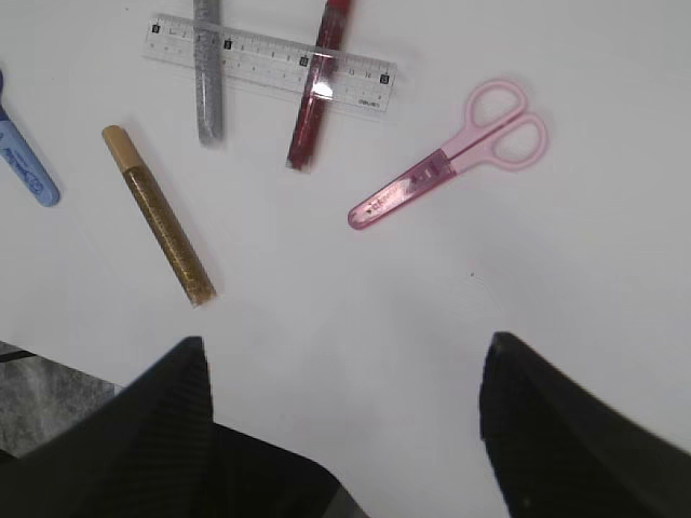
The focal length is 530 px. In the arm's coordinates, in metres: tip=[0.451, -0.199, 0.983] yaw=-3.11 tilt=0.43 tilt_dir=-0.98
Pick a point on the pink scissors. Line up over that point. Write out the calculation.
Pink scissors: at (471, 148)
Where the gripper would land: (414, 260)
Error right in the image ≈ 0.032 m
Error up in the image ≈ 0.065 m
Image right, in the arm's axes = (cos(yaw), sin(yaw)) = (cos(-3.11), sin(-3.11)) = (-1.000, -0.032)
Image up, in the arm's axes = (-sin(yaw), cos(yaw)) = (0.032, -1.000)
Move = error right × image right + error up × image up = 0.032 × (-1.000, -0.032) + 0.065 × (0.032, -1.000) = (-0.030, -0.066) m
Goal = tip + move = (0.451, -0.199) + (-0.030, -0.066) = (0.421, -0.265) m
Distance to move = √((-0.030)² + (-0.066)²) = 0.072 m
Lined up before the move (within 0.02 m)? 0.072 ≥ 0.02, so no
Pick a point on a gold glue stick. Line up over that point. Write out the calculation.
Gold glue stick: at (154, 207)
Where the gripper would land: (414, 260)
Error right in the image ≈ -0.164 m
Error up in the image ≈ 0.031 m
Image right, in the arm's axes = (cos(yaw), sin(yaw)) = (cos(-3.11), sin(-3.11)) = (-1.000, -0.032)
Image up, in the arm's axes = (-sin(yaw), cos(yaw)) = (0.032, -1.000)
Move = error right × image right + error up × image up = -0.164 × (-1.000, -0.032) + 0.031 × (0.032, -1.000) = (0.165, -0.026) m
Goal = tip + move = (0.451, -0.199) + (0.165, -0.026) = (0.616, -0.225) m
Distance to move = √(0.165² + (-0.026)²) = 0.167 m
Lined up before the move (within 0.02 m)? 0.167 ≥ 0.02, so no
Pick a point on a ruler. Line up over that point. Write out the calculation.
Ruler: at (262, 59)
Where the gripper would land: (414, 260)
Error right in the image ≈ -0.091 m
Error up in the image ≈ 0.121 m
Image right, in the arm's axes = (cos(yaw), sin(yaw)) = (cos(-3.11), sin(-3.11)) = (-1.000, -0.032)
Image up, in the arm's axes = (-sin(yaw), cos(yaw)) = (0.032, -1.000)
Move = error right × image right + error up × image up = -0.091 × (-1.000, -0.032) + 0.121 × (0.032, -1.000) = (0.095, -0.118) m
Goal = tip + move = (0.451, -0.199) + (0.095, -0.118) = (0.546, -0.317) m
Distance to move = √(0.095² + (-0.118)²) = 0.151 m
Lined up before the move (within 0.02 m)? 0.151 ≥ 0.02, so no
